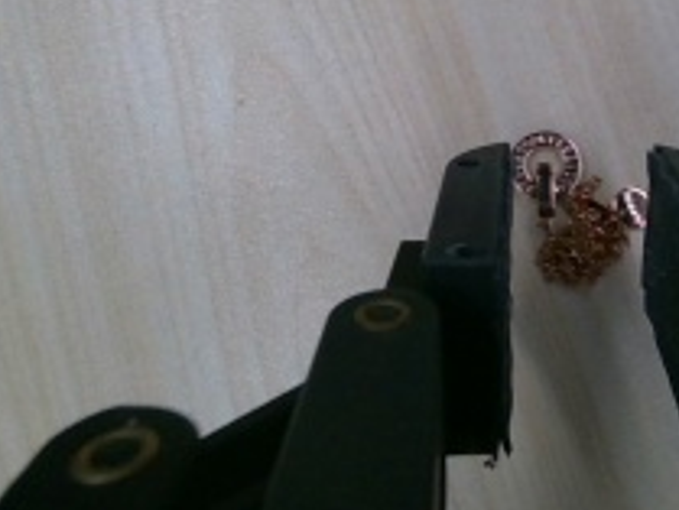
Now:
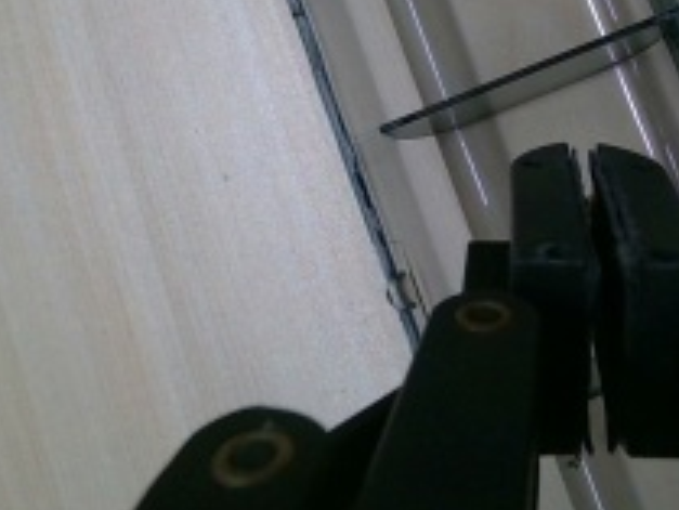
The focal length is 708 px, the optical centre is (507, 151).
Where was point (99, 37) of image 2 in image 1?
out of view
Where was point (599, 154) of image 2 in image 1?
on the gripper
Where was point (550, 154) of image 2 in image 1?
on the gripper
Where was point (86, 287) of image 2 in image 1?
out of view
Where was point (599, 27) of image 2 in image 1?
out of view
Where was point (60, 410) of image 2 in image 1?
out of view
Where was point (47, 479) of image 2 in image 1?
out of view
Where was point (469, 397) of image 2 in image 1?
on the gripper
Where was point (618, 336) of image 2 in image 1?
on the gripper
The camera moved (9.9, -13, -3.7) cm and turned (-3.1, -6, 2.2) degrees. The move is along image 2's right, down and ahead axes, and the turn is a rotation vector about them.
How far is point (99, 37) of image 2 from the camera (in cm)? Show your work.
Same point in image 1: out of view, so can't triangulate
Estimated depth: about 16.9 cm
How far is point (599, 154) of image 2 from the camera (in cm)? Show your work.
Same point in image 1: it moves with the camera, so can't triangulate
Estimated depth: about 10.2 cm
